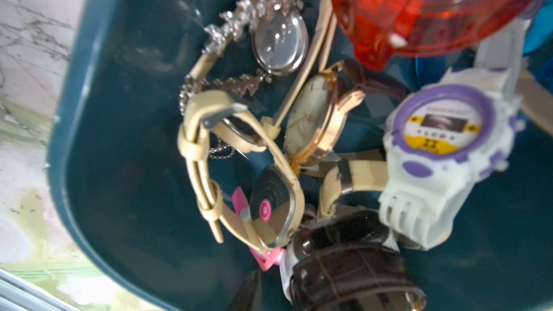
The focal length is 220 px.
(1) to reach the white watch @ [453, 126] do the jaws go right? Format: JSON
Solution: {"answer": true}
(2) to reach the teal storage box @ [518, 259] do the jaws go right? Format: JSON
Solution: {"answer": true}
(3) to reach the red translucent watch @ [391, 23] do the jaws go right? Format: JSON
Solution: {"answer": true}
